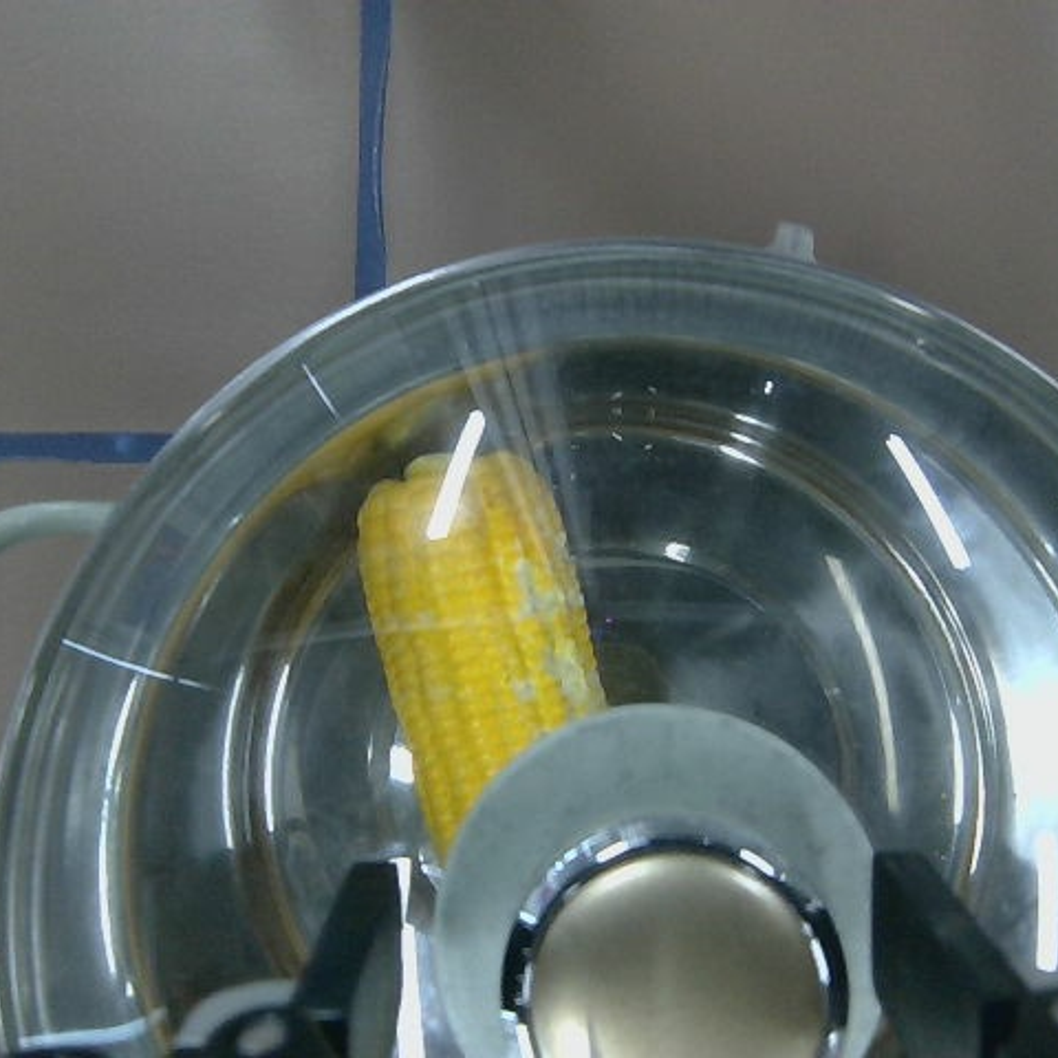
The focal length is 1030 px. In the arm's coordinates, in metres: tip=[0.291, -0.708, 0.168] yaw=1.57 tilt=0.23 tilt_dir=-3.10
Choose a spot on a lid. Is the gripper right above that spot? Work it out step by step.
Lid: pixel (858, 541)
Spot straight below the gripper: (633, 898)
Gap right in the picture ≈ 0.066 m
Gap up in the picture ≈ 0.066 m
Picture right, in the arm's axes = (cos(yaw), sin(yaw)) = (cos(1.57), sin(1.57)) = (0.001, 1.000)
Picture up, in the arm's axes = (-sin(yaw), cos(yaw)) = (-1.000, 0.001)
Move = gap right × picture right + gap up × picture up = 0.066 × (0.001, 1.000) + 0.066 × (-1.000, 0.001) = (-0.066, 0.066) m
New position = tip + move = (0.291, -0.708) + (-0.066, 0.066) = (0.225, -0.642) m
Length of the move = √((-0.066)² + 0.066²) = 0.093 m
Lined up (within 0.02 m)? 0.093 ≥ 0.02, so no
